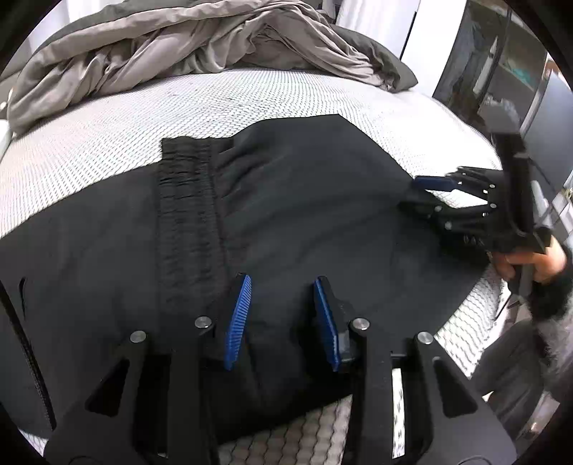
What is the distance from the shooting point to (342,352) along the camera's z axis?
7.0 centimetres

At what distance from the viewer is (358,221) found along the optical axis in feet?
0.608

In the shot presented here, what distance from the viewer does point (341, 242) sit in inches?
6.81

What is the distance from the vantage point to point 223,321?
82mm

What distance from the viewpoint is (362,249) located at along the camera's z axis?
0.173 metres

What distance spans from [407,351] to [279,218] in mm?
133

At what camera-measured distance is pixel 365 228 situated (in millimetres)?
183

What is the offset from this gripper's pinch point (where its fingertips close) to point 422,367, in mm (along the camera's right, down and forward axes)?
(48, 12, -77)

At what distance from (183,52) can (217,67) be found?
11.1 centimetres

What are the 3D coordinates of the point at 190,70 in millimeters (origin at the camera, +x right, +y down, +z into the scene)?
(-242, -424, 438)

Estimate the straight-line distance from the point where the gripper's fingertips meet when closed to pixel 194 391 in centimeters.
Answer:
8.7

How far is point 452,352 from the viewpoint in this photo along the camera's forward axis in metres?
0.126

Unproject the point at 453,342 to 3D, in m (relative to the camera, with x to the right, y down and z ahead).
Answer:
(0.149, 0.097, 0.132)

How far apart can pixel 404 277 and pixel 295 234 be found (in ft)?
0.325

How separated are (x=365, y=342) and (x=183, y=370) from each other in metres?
0.063

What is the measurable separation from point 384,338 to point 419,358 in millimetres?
17

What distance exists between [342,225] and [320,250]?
3.3 cm

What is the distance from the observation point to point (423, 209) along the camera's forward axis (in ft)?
0.642

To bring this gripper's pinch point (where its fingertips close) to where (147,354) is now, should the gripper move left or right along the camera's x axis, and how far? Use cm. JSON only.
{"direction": "left", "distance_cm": 4.8}

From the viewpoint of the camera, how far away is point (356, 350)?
0.071m

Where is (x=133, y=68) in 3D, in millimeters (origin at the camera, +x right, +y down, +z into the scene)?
(-357, -390, 331)
